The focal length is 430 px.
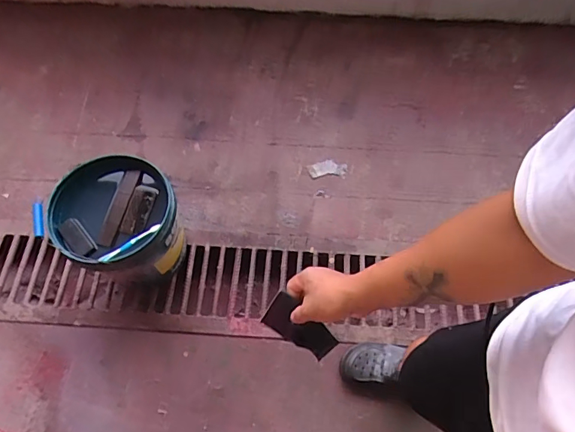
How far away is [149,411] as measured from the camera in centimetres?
122.8

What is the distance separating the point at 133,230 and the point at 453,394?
88.1 cm

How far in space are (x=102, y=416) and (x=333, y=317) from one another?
3.193 ft

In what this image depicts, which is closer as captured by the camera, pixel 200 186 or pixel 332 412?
pixel 332 412

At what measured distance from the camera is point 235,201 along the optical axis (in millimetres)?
1527

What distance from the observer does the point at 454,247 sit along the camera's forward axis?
0.453 meters

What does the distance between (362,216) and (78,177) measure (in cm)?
90.4

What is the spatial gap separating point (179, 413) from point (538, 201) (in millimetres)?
1163

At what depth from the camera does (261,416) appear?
120.5cm

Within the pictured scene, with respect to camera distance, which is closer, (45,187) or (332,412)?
(332,412)

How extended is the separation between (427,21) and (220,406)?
2.043 metres

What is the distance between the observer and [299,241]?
1.432 metres

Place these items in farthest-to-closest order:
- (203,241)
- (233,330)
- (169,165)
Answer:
(169,165) → (203,241) → (233,330)

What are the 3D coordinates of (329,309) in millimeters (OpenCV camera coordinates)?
(55, 122, 566)

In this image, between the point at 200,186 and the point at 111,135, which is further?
the point at 111,135

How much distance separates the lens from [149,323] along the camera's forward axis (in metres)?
1.317

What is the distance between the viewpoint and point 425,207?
1470 millimetres

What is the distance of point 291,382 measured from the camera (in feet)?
4.017

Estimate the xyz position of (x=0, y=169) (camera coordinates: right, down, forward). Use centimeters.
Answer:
(-111.2, -17.9, 168.0)

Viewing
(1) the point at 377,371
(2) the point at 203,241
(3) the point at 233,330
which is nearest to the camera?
(1) the point at 377,371

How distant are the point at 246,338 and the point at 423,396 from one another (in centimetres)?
69.1

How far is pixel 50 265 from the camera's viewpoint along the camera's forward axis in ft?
4.936

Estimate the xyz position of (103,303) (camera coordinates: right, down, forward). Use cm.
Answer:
(-64.7, 30.7, 152.1)
